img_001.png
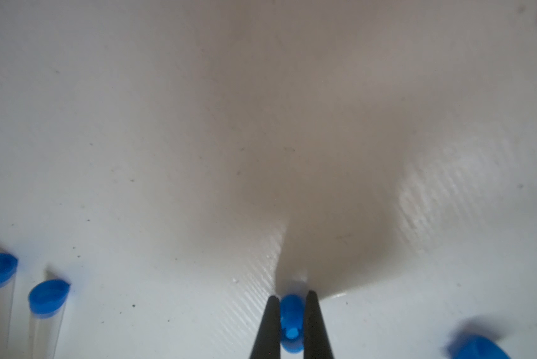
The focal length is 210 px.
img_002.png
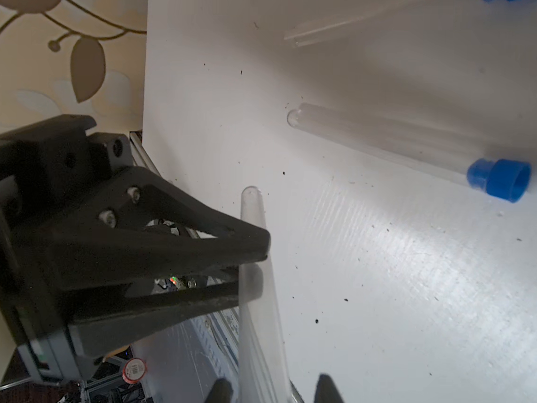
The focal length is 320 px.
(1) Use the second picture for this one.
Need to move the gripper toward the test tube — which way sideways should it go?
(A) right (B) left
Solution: A
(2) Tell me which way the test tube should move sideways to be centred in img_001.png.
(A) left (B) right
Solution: B
